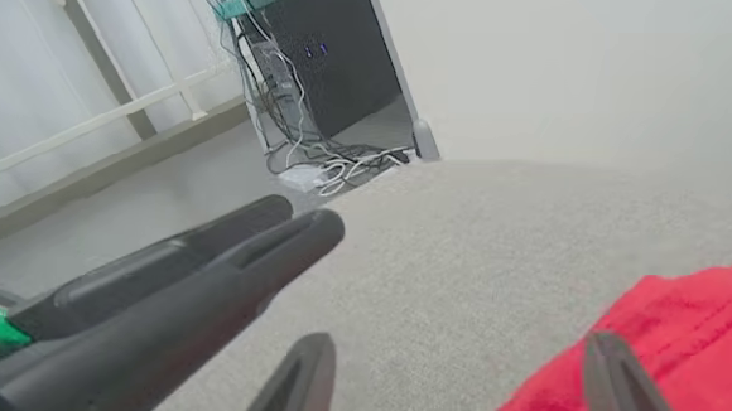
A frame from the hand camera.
- So which is further, the spot at pixel column 227, row 174 or the spot at pixel column 160, row 39?
= spot at pixel column 160, row 39
- i need the depth for the spot at pixel column 229, row 383
Measure in meters. Just the number.
= 0.33
- For this image, is the spot at pixel column 28, row 246 less than 2 meters away from the camera? Yes or no?
= No.
- Between the spot at pixel column 302, row 73 and the spot at pixel column 27, row 114, how far is it, in meters? Just the number.
= 1.39
- Estimate how far the spot at pixel column 229, row 383 lies from the spot at pixel column 28, row 246 in the physical scene. Measure in meters. Just the number.
= 2.84
- Say whether the spot at pixel column 302, row 73 sits closer to the lens than the spot at pixel column 27, row 114 does. Yes or no?
= Yes.
- From the camera, how far is the spot at pixel column 99, row 24, in meters? Just the number.
= 2.99
